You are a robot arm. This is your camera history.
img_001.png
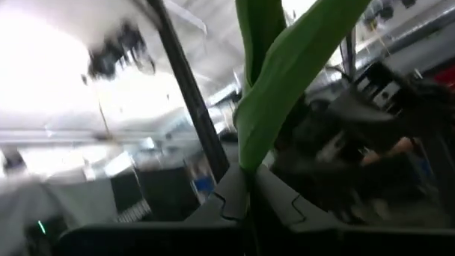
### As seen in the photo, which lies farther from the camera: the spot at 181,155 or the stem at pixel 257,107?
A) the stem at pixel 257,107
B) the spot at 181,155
B) the spot at 181,155

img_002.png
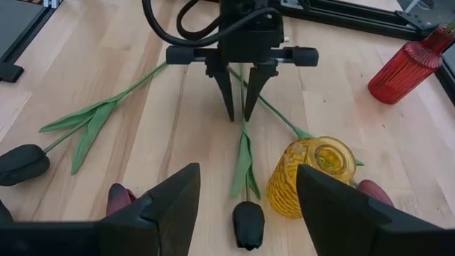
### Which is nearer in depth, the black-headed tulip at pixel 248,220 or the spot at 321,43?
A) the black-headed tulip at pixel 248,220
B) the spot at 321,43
A) the black-headed tulip at pixel 248,220

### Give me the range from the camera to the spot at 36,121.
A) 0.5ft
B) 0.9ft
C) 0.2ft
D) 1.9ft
B) 0.9ft

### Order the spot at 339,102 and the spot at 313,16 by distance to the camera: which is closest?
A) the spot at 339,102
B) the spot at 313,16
A) the spot at 339,102

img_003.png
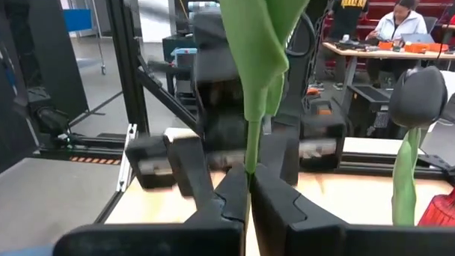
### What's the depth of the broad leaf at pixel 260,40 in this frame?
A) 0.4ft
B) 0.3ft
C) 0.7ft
B) 0.3ft

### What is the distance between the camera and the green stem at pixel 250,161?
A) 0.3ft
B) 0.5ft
A) 0.3ft

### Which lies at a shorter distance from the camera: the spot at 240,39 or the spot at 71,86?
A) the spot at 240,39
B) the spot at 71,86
A) the spot at 240,39

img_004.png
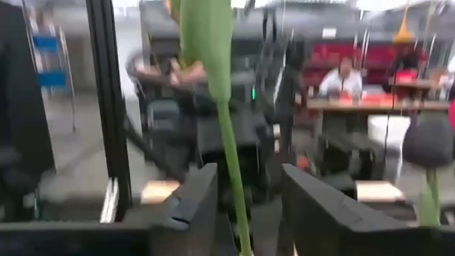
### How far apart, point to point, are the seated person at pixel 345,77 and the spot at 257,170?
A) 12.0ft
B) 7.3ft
A) 12.0ft

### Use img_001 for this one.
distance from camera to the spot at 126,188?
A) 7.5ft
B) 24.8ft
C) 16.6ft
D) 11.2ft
A) 7.5ft

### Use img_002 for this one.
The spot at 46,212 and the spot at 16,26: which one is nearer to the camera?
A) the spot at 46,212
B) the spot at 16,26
A) the spot at 46,212

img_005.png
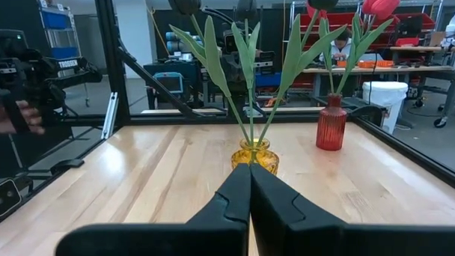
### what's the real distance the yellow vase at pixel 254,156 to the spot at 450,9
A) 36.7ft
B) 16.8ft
B) 16.8ft

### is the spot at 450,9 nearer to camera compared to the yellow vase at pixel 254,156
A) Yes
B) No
B) No

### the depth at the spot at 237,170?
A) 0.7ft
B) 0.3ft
B) 0.3ft

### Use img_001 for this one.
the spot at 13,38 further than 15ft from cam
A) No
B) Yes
A) No

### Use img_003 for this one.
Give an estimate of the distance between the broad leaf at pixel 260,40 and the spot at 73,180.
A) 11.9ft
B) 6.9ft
B) 6.9ft

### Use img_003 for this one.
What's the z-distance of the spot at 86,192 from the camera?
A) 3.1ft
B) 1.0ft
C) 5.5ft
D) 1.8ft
C) 5.5ft

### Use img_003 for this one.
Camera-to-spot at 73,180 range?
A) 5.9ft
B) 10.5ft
A) 5.9ft

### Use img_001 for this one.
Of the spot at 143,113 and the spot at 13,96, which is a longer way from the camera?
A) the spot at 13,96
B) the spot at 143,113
B) the spot at 143,113

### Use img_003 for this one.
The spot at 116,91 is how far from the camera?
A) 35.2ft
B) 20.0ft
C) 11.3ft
C) 11.3ft

